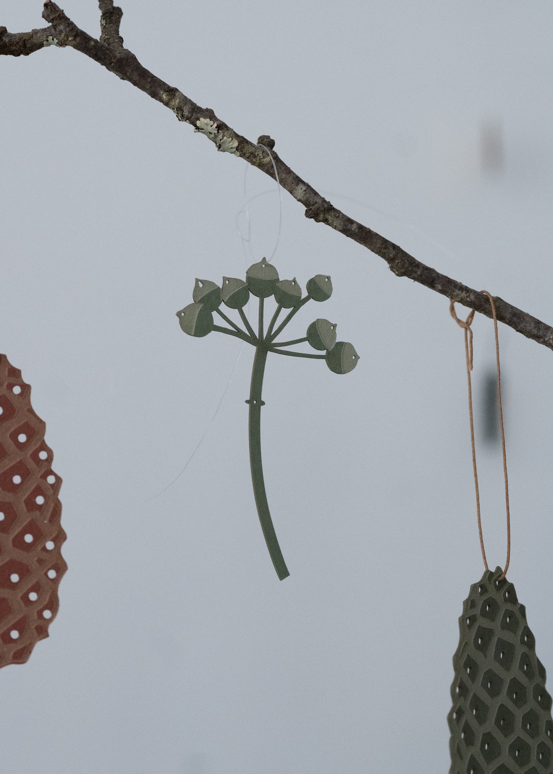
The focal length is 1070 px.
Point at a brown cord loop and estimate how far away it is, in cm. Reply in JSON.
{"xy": [468, 355], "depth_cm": 38.1}
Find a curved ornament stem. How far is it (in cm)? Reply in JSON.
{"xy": [258, 463], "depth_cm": 35.4}
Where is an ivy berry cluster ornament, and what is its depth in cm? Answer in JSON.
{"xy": [265, 344], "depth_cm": 35.3}
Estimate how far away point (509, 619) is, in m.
0.34
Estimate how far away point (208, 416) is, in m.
0.49
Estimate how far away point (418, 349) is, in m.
0.50
